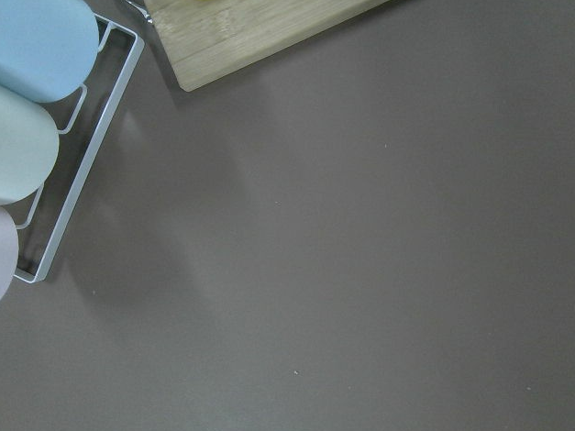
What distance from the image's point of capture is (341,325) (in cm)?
35.2

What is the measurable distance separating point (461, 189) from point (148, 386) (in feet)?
1.021

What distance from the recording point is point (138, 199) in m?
0.364

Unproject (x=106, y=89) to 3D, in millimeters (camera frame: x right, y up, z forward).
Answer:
(-153, 107, 361)

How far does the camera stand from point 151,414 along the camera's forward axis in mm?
368

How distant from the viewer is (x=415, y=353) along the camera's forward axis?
1.141ft

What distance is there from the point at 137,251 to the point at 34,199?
0.321 ft

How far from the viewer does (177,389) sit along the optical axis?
366mm

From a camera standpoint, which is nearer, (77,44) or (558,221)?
(77,44)

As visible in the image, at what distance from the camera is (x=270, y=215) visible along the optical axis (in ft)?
1.164

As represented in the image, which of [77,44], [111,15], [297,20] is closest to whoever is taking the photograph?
[77,44]

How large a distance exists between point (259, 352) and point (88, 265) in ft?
0.542

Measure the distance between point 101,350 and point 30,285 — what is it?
0.085 m

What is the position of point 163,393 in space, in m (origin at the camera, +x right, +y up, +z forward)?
(-0.107, -0.154, 0.367)

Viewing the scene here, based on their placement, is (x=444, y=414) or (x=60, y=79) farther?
(x=444, y=414)

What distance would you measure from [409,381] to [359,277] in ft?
0.309

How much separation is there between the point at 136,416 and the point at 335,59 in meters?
0.347

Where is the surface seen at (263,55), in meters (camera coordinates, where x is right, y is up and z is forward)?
(-0.019, 0.129, 0.344)

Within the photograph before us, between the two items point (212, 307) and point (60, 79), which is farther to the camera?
point (212, 307)

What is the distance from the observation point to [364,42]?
345 mm

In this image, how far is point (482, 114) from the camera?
1.111ft

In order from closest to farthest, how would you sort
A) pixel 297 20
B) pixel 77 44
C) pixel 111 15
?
pixel 77 44 < pixel 297 20 < pixel 111 15

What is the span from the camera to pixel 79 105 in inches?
14.13
